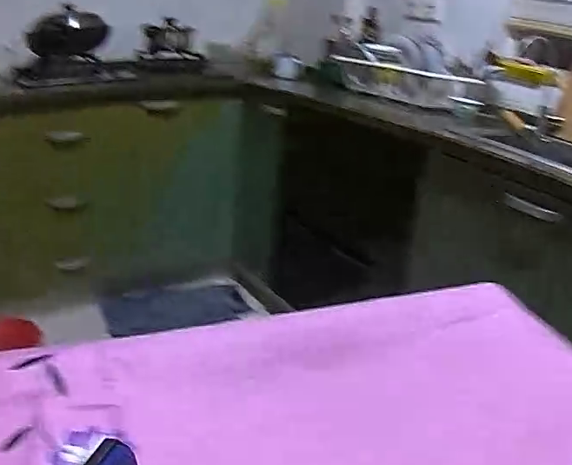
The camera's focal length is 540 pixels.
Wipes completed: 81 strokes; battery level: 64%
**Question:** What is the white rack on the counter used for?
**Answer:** Holding and drying dishes

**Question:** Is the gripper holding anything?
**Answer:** No held object can be made out in this view.

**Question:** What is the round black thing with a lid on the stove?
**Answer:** A cooking pot or wok

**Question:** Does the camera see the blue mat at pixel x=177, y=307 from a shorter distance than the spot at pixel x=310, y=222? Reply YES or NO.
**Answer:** NO.

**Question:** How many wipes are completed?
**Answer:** 81 strokes

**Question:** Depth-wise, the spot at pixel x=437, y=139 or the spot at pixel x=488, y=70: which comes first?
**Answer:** spot at pixel x=437, y=139

